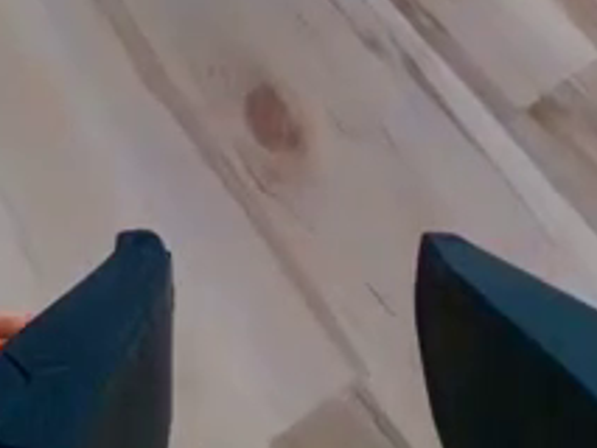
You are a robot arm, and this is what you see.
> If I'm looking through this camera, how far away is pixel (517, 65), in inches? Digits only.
13.2
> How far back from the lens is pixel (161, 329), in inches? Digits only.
3.6
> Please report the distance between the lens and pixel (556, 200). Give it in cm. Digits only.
32.2
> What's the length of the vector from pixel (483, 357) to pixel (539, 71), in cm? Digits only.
26.3
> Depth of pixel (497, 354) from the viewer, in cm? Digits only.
8.5
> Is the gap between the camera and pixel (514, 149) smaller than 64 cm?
Yes
